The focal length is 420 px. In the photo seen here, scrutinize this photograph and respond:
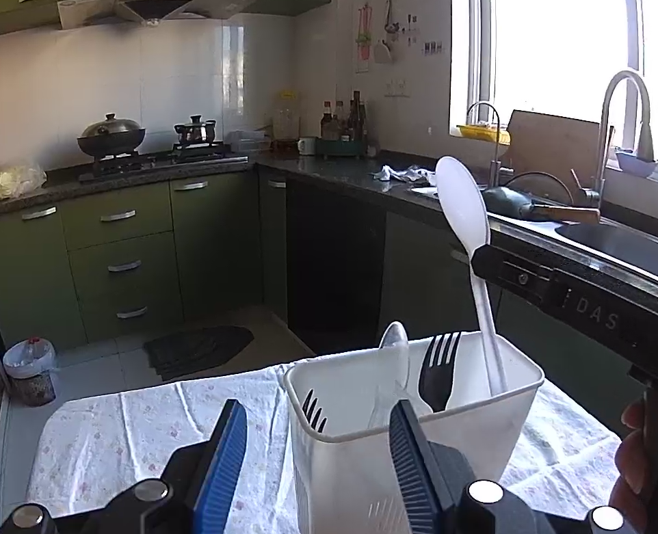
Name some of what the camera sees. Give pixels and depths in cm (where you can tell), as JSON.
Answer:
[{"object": "white spoon", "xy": [464, 210], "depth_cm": 22.8}, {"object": "taller black fork", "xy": [438, 371], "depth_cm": 25.4}, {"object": "clear spoon", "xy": [392, 361]}, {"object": "cloth", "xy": [115, 443], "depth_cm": 34.9}, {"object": "sink", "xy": [628, 251], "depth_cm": 88.5}, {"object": "caddy", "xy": [357, 483], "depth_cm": 18.9}]

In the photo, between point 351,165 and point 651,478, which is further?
point 351,165

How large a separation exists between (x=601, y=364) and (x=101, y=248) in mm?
1700

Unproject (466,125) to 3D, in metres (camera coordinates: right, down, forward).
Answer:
(0.525, -0.549, 1.492)

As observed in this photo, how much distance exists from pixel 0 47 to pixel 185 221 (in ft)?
4.604

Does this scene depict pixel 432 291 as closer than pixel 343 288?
Yes

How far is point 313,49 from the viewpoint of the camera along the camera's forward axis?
2.092 meters

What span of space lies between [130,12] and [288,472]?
203.5 cm

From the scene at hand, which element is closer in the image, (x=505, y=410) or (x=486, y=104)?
(x=505, y=410)

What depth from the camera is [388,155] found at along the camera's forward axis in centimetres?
183.6

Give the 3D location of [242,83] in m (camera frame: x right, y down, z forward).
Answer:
(-0.470, -1.030, 2.159)

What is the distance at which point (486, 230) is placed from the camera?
0.727ft

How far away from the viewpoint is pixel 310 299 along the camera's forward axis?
1.596 metres

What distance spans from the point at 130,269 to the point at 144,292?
0.132m

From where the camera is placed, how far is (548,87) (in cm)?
125.4

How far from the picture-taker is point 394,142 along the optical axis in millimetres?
1829

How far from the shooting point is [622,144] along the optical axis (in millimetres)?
1047

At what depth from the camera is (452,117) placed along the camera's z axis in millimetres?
1535
